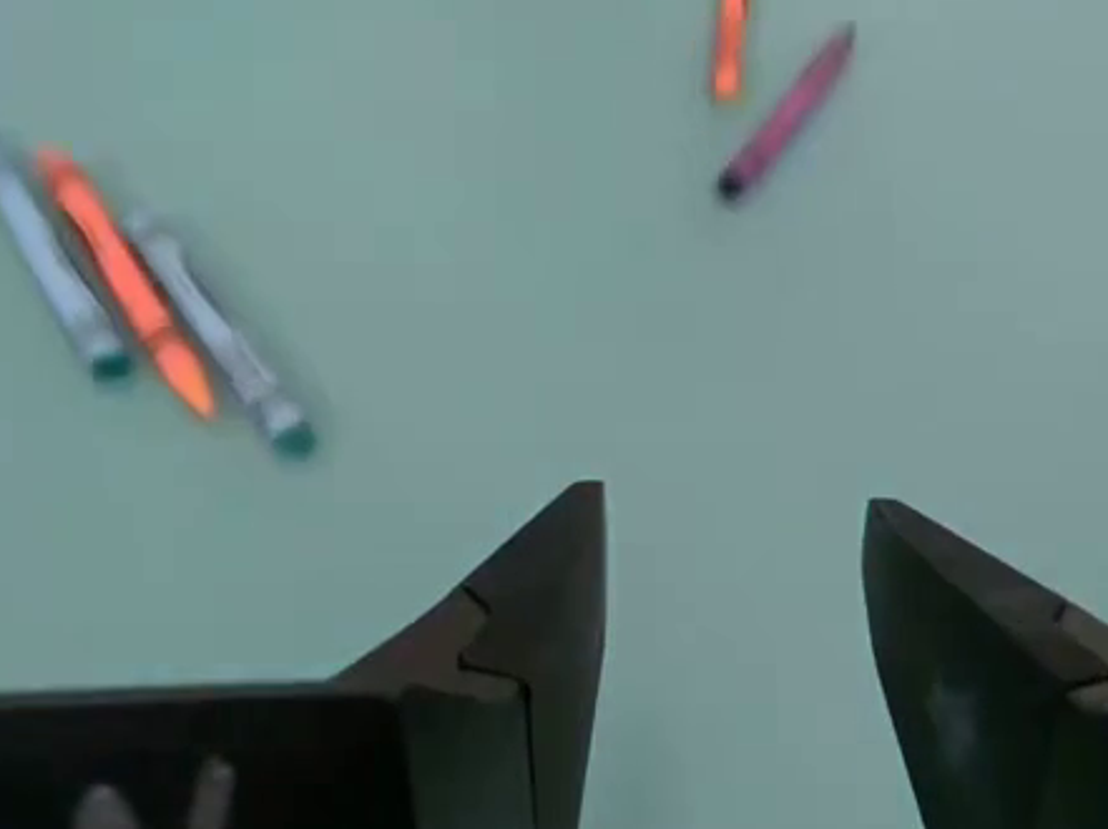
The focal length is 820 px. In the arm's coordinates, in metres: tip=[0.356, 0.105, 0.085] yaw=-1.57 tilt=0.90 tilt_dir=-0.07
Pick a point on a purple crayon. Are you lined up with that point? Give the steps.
Purple crayon: pixel (752, 162)
Going straight down, the gripper lands at: (684, 665)
Offset right in the image ≈ 0.020 m
Offset up in the image ≈ 0.145 m
Image right, in the arm's axes = (cos(yaw), sin(yaw)) = (cos(-1.57), sin(-1.57)) = (0.001, -1.000)
Image up, in the arm's axes = (-sin(yaw), cos(yaw)) = (1.000, 0.001)
Move = offset right × image right + offset up × image up = 0.020 × (0.001, -1.000) + 0.145 × (1.000, 0.001) = (0.145, -0.020) m
Target = tip + move = (0.356, 0.105) + (0.145, -0.020) = (0.501, 0.085) m
Distance to move = √(0.145² + (-0.020)²) = 0.146 m
Lined up (within 0.02 m)? 0.146 ≥ 0.02, so no
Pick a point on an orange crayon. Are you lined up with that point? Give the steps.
Orange crayon: pixel (71, 189)
Going straight down, the gripper lands at: (684, 665)
Offset right in the image ≈ -0.158 m
Offset up in the image ≈ 0.110 m
Image right, in the arm's axes = (cos(yaw), sin(yaw)) = (cos(-1.57), sin(-1.57)) = (0.001, -1.000)
Image up, in the arm's axes = (-sin(yaw), cos(yaw)) = (1.000, 0.001)
Move = offset right × image right + offset up × image up = -0.158 × (0.001, -1.000) + 0.110 × (1.000, 0.001) = (0.110, 0.158) m
Target = tip + move = (0.356, 0.105) + (0.110, 0.158) = (0.466, 0.263) m
Distance to move = √(0.110² + 0.158²) = 0.193 m
Lined up (within 0.02 m)? 0.193 ≥ 0.02, so no
